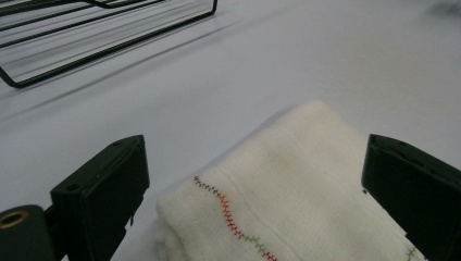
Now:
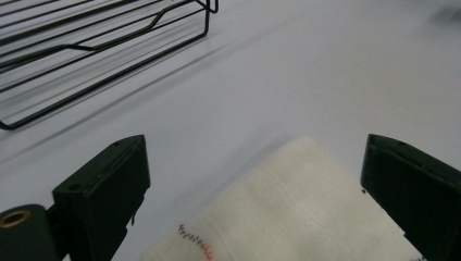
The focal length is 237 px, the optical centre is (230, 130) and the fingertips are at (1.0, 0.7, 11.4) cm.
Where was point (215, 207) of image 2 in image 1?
[230, 161]
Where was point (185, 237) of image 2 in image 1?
[201, 186]
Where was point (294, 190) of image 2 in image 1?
[307, 147]
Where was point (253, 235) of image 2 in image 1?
[269, 186]
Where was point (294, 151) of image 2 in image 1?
[306, 112]
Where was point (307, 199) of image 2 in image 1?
[321, 155]
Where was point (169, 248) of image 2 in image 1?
[185, 195]
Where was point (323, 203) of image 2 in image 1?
[337, 160]
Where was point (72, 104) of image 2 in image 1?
[82, 68]
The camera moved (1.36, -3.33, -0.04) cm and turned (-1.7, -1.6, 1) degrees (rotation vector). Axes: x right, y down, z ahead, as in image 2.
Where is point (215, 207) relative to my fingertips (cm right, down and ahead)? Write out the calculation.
Same point in image 1: (230, 161)
Lens distortion: small
With the camera's turn undone = (230, 161) rotated by (1.7, 1.6, -1) degrees = (237, 154)
Shift in y = 154 - 207 = -53 px
Pixels from centre = 154 - 130 = 24 px
Depth = (focal length * move down - pixels from centre * move ahead) / shift = (237 * (-3.33) - 24 * (-0.04)) / (-53) = (-789.21 - (-0.96)) / (-53) = -788.25 / (-53) = 14.9 cm
Right of the camera = (x - centre x) * depth / focal length = (215 - 230) * 14.9 / 237 = -0.9 cm
Down from the camera = (y - centre y) * depth / focal length = (207 - 130) * 14.9 / 237 = 4.8 cm
From the fingertips = (right, down, depth) - fingertips = (-0.9, 4.8, 14.9) - (1.0, 0.7, 11.4) = (-1.9, 4.1, 3.5) cm
Between the fingers? no
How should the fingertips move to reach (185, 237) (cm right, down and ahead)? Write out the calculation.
Same point in image 1: (201, 186)
Lens distortion: small
With the camera's turn undone = (201, 186) rotated by (1.7, 1.6, -1) degrees = (209, 179)
Shift in y = 179 - 237 = -58 px
Pixels from centre = 179 - 130 = 49 px
Depth = (focal length * move down - pixels from centre * move ahead) / shift = (237 * (-3.33) - 49 * (-0.04)) / (-58) = (-789.21 - (-1.96)) / (-58) = -787.25 / (-58) = 13.6 cm
Right of the camera = (x - centre x) * depth / focal length = (185 - 230) * 13.6 / 237 = -2.6 cm
Down from the camera = (y - centre y) * depth / focal length = (237 - 130) * 13.6 / 237 = 6.1 cm
From the fingertips = (right, down, depth) - fingertips = (-2.6, 6.1, 13.6) - (1.0, 0.7, 11.4) = (-3.6, 5.4, 2.2) cm
Between the fingers? no
